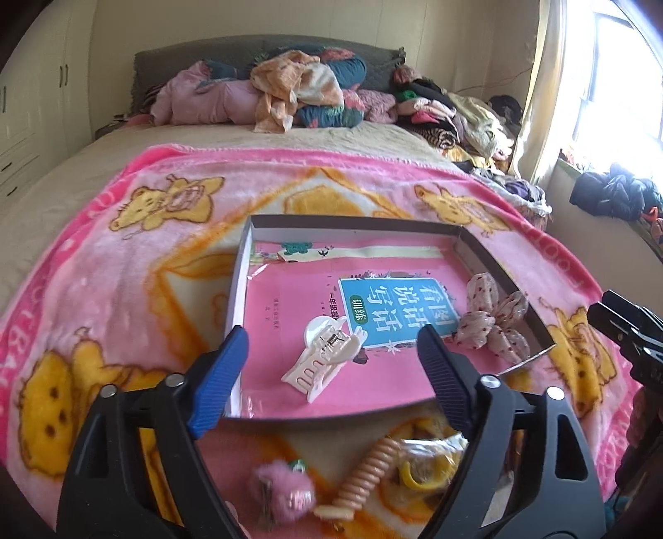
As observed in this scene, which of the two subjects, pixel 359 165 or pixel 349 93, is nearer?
pixel 359 165

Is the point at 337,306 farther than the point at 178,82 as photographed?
No

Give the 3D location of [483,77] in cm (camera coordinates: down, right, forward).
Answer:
(-179.4, 147.1, 162.5)

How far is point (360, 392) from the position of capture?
176 mm

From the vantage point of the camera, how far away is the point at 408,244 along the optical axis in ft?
1.110

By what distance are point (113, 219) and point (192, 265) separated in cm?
23.2

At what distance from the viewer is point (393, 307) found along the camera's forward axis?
0.801ft

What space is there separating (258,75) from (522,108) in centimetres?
188.5

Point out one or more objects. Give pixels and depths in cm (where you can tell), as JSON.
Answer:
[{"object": "pink booklet", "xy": [314, 291], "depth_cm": 25.1}, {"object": "pink fuzzy clip", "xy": [286, 492]}, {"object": "coiled hair tie", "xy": [364, 469]}, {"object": "shallow tray", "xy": [239, 291], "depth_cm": 20.8}, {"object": "dotted fabric bow", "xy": [490, 319], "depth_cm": 20.9}, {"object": "pink blanket", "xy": [123, 269], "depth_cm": 23.1}]

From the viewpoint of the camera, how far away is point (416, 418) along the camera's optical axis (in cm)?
16.1

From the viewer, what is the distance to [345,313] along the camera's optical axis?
9.21 inches

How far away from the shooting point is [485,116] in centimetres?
127.2

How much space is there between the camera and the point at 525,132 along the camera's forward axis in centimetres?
118.5

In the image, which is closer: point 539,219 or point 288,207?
point 288,207

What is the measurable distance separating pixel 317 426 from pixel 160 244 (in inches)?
10.91

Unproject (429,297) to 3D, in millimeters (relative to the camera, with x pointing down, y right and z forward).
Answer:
(36, 108, 263)

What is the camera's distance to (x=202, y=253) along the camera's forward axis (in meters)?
0.273

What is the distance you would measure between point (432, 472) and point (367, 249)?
256mm
